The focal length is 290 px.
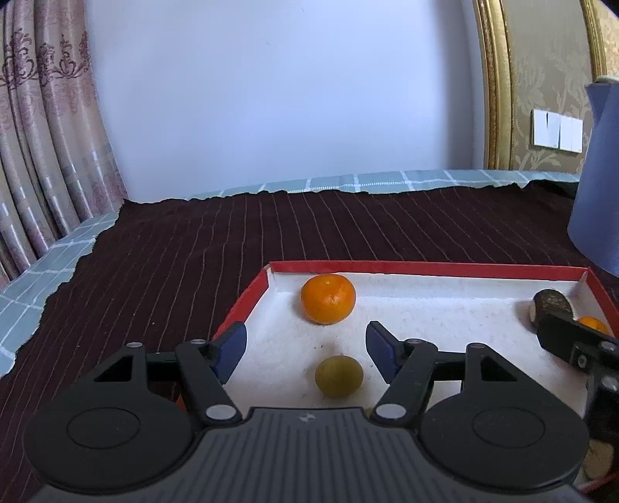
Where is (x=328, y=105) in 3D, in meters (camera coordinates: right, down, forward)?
(0.056, -0.398, 0.681)

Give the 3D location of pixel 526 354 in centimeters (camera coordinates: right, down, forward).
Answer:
(16.7, 7.3, 16.4)

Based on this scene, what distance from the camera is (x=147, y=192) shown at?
3.133ft

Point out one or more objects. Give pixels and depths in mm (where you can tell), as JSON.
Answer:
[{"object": "green fruit", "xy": [339, 376], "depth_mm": 167}, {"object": "tangerine", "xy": [328, 299], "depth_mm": 219}, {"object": "red-rimmed tray", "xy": [426, 268], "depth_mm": 227}, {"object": "checked teal cloth", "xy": [39, 279]}, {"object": "dark striped cloth", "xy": [194, 248], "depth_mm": 381}]

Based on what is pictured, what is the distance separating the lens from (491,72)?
43.9cm

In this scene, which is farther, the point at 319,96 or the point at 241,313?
the point at 319,96

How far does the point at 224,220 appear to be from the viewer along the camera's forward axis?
43.7 cm

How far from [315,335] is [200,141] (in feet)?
2.602

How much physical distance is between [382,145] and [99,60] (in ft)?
3.453

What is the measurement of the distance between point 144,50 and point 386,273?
989 mm

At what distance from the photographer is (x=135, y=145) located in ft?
2.783

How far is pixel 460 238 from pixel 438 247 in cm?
3.6

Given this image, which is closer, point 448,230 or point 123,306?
point 123,306

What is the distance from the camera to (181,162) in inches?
33.78

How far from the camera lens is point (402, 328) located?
21.5cm

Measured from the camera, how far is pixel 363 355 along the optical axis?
0.202 m

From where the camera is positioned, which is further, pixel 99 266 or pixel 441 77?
pixel 441 77

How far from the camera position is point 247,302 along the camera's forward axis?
0.228 m
